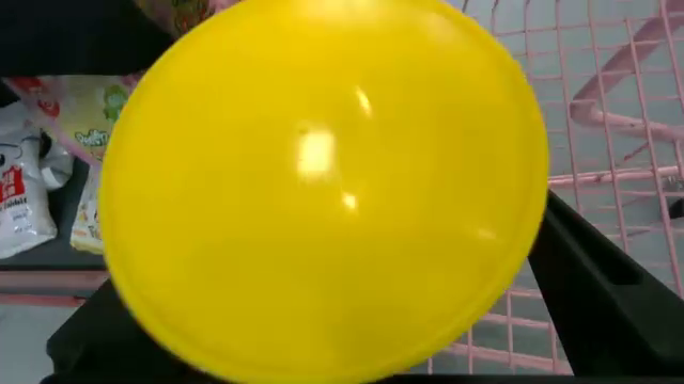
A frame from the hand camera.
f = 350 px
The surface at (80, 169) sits five hundred twenty-one millimetres from the camera.
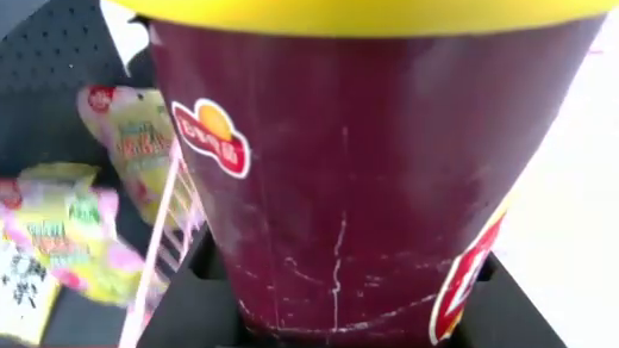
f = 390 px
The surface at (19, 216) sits four hundred thirteen millimetres from the camera.
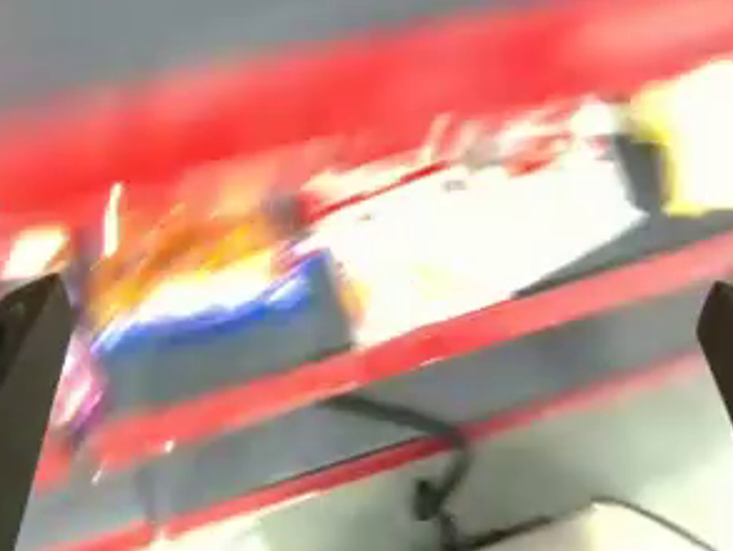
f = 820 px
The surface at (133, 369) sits six hundred sixteen millimetres from the camera.
